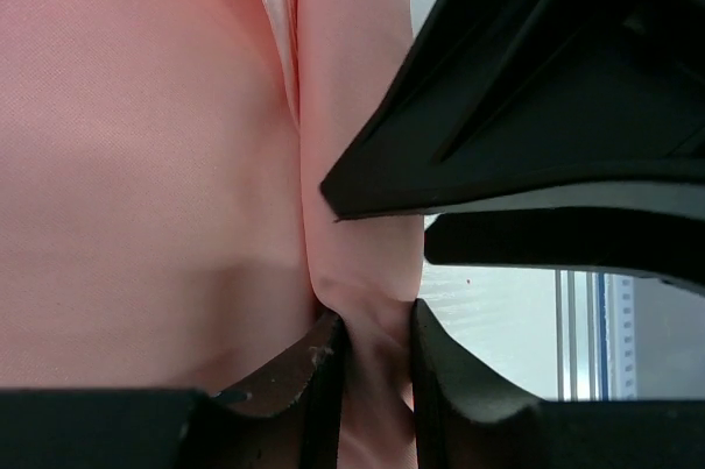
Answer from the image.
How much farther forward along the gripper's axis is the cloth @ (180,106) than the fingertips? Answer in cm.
~2.4 cm
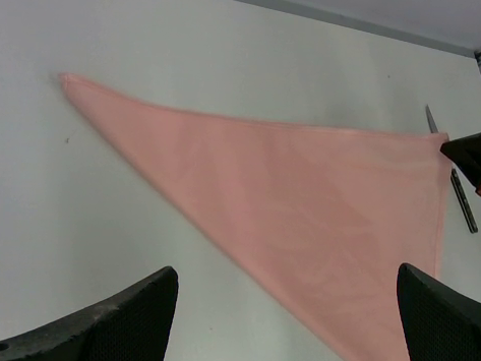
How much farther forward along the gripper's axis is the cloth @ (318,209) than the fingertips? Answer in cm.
~25.9 cm
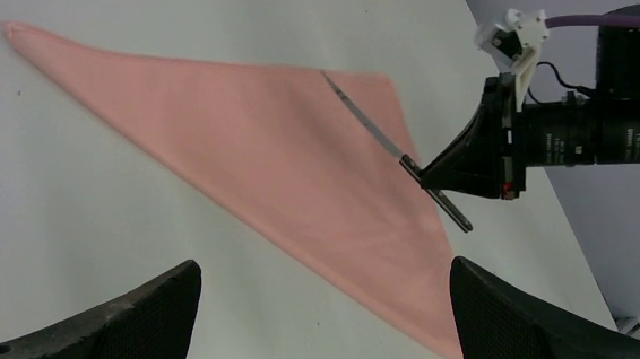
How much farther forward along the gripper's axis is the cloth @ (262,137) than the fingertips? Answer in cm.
~31.1 cm
